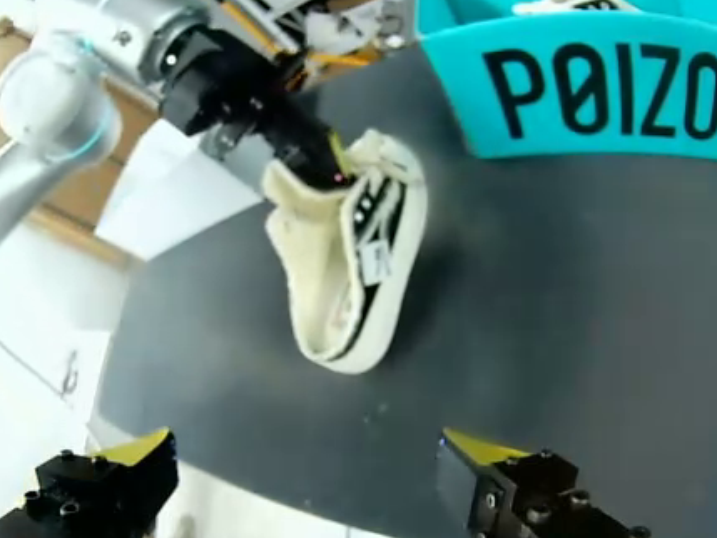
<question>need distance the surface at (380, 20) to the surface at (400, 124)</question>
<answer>161.9cm</answer>
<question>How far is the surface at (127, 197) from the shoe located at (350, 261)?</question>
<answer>66.7cm</answer>
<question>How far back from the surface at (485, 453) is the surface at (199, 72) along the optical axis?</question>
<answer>11.7cm</answer>
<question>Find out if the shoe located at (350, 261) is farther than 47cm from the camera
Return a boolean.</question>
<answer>false</answer>
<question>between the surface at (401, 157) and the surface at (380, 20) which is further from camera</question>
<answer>the surface at (380, 20)</answer>
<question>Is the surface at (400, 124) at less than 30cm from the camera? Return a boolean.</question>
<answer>false</answer>
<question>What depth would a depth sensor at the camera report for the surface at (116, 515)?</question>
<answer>5.2cm</answer>
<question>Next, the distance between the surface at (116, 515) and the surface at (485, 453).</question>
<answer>9.7cm</answer>
